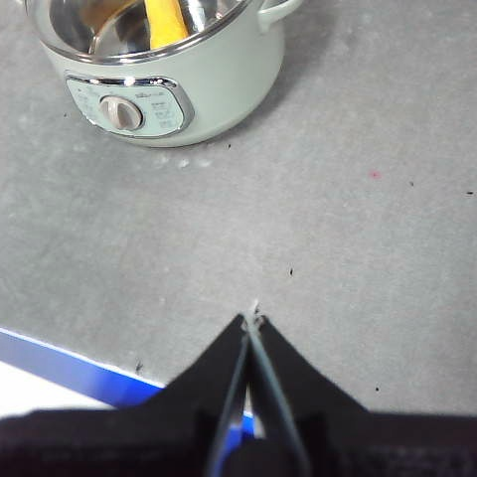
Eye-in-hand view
When adding a border on one side to centre the knob, which side gets the border, right or left?
Left.
Sorting the image centre and the knob by x descending, which comes first, the centre or the object?
The centre.
A person stands in front of the camera, facing it. Which of their hands, left or right, is farther from the lid?
Left.
